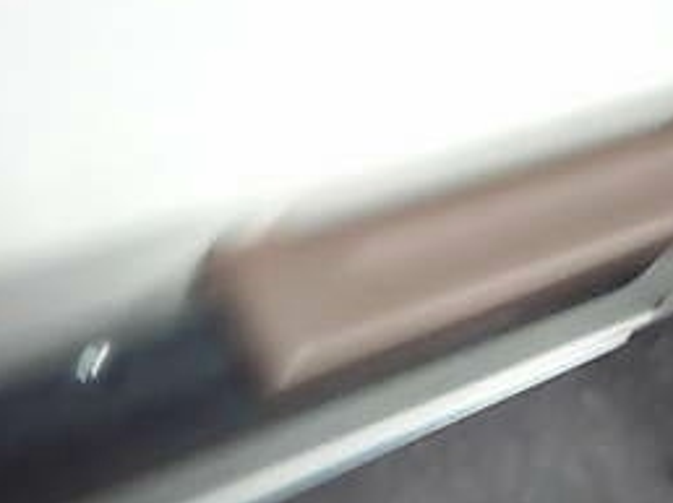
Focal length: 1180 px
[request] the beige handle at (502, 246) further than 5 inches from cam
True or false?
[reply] true
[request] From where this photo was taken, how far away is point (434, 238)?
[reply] 8.6 inches
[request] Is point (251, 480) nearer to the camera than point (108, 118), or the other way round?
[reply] point (108, 118)
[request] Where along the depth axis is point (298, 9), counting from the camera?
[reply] 8.6 inches
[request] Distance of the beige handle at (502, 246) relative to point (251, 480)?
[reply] 6.3 inches
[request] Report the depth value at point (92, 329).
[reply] 8.5 inches
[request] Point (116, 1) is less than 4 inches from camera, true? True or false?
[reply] false
